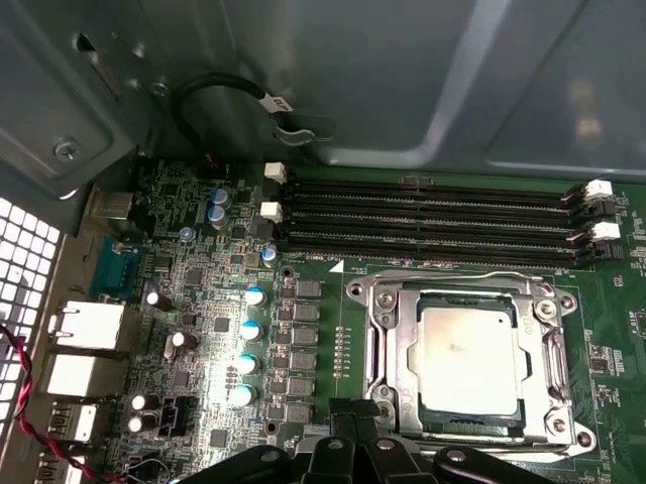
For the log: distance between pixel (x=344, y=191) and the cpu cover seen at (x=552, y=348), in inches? 4.5in.
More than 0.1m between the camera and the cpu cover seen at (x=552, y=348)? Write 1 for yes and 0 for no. 1
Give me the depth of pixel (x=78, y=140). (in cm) 13.0cm.
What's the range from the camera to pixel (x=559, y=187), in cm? 19.4cm.
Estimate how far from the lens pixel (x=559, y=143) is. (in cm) 17.5cm.
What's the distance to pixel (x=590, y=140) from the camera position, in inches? 6.7in.
